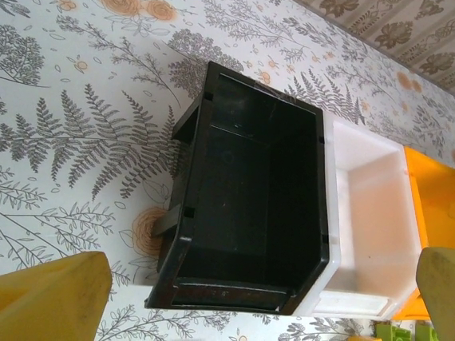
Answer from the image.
L/R of the orange bin @ (439, 192) w.r.t. gripper: Right
L/R offset to the black bin @ (245, 248): Left: 1.4 centimetres
the white bin @ (365, 281) horizontal offset from tool tip: Right: 11.5 centimetres
EE-frame vertical error the white bin @ (365, 281): Down: 20.4 centimetres
